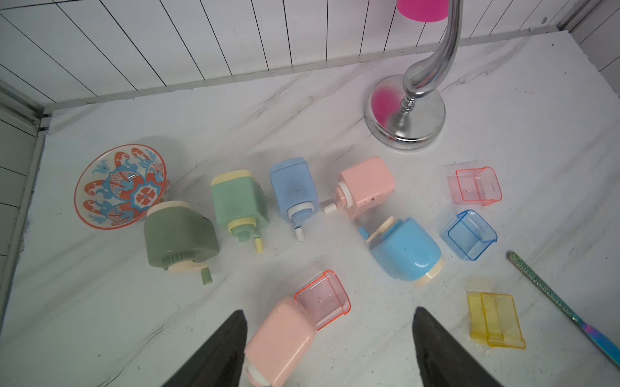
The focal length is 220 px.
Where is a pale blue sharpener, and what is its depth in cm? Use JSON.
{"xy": [289, 173], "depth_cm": 28.1}
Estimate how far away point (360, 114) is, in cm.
41.0
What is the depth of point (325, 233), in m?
0.34
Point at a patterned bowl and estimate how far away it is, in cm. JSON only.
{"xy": [123, 183], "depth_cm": 34.0}
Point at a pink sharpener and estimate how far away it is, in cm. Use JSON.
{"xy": [276, 348], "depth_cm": 22.1}
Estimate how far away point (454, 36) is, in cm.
26.3
